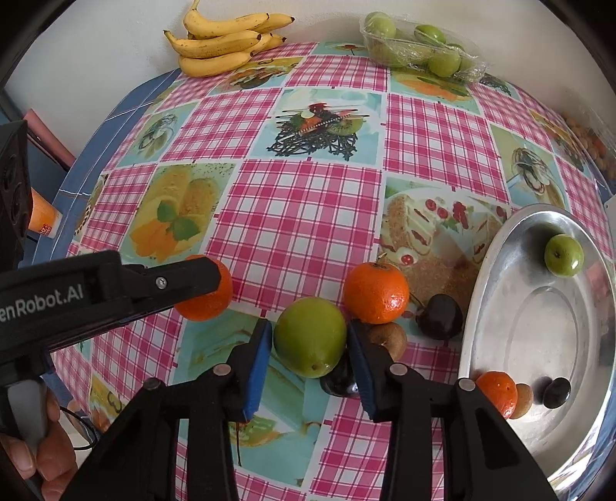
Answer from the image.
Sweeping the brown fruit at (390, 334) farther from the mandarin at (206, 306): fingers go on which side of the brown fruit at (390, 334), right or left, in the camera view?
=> left
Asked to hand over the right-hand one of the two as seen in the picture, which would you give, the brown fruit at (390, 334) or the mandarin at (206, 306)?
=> the brown fruit
